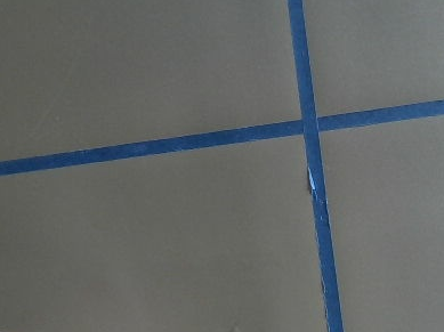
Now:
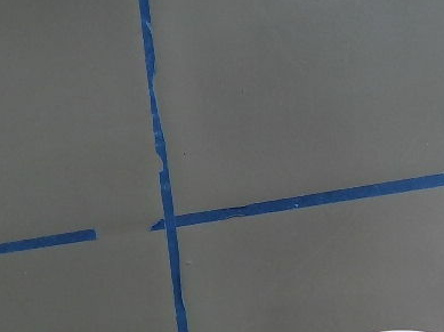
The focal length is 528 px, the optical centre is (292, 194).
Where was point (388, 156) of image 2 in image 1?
[16, 131]
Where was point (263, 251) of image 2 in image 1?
out of view
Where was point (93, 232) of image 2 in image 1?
out of view
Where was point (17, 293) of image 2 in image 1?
out of view
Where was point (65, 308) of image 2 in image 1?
out of view
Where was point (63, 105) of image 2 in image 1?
out of view
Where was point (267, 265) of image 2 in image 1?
out of view
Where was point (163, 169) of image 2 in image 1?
out of view
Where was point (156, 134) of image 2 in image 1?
out of view
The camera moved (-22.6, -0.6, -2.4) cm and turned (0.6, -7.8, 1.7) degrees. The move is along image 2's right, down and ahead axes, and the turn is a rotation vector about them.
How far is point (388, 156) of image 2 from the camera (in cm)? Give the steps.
Same point in image 1: (16, 131)
Lens distortion: small
Without the rotation = (16, 131) rotated by (-0.6, 7.8, -1.7) degrees = (101, 147)
Disparity in x = 101 − 388 = -287 px
Pixels from centre = 101 − 292 = -191 px
Depth = (focal length × move right − pixels from centre × move ahead) / disparity = (528 × (-22.6) − (-191) × (-2.4)) / (-287) = (-11932.8 − 458.4) / (-287) = -12391.2 / (-287) = 43.2 cm
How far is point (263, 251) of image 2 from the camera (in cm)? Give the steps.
Same point in image 1: out of view, so can't triangulate
Depth ≈ 44.8 cm
